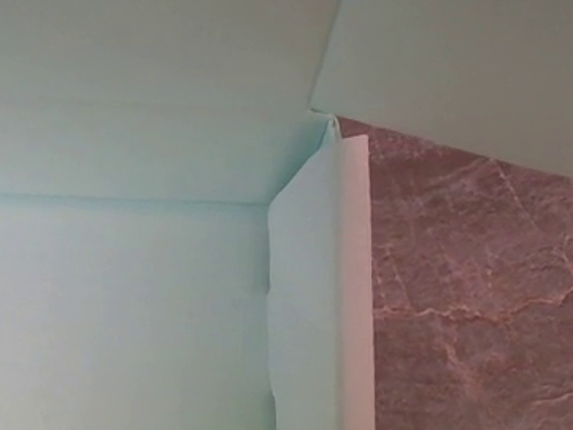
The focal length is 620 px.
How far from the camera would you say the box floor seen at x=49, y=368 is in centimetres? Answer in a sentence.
The depth of the box floor seen at x=49, y=368 is 11.9 cm.
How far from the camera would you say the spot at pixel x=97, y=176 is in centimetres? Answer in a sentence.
The depth of the spot at pixel x=97, y=176 is 11.5 cm.
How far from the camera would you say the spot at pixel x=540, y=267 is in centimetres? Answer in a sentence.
The depth of the spot at pixel x=540, y=267 is 12.7 cm.
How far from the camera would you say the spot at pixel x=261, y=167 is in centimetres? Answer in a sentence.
The depth of the spot at pixel x=261, y=167 is 11.1 cm.
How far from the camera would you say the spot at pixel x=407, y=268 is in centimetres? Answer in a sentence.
The depth of the spot at pixel x=407, y=268 is 12.5 cm.
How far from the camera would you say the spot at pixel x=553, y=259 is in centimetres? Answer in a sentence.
The depth of the spot at pixel x=553, y=259 is 12.8 cm.
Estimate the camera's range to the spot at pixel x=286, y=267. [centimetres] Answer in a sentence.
The range from the camera to the spot at pixel x=286, y=267 is 10.9 cm.
